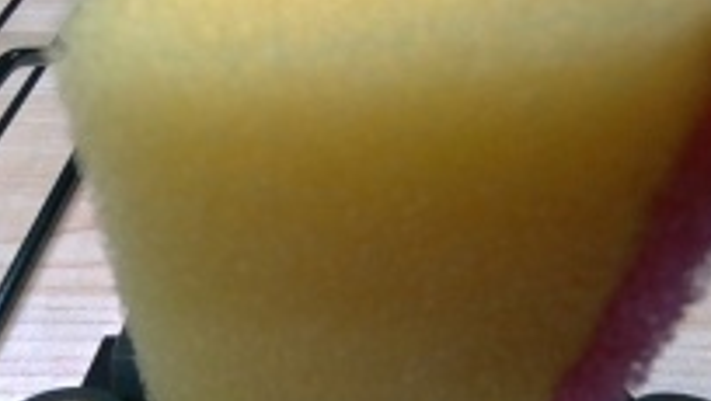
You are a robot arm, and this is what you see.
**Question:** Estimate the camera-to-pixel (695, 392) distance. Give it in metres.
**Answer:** 0.143 metres.

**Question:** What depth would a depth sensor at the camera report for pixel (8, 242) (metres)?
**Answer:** 0.170 metres.

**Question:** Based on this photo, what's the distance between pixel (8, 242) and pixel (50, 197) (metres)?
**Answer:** 0.014 metres.

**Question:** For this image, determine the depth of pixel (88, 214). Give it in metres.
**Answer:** 0.175 metres.

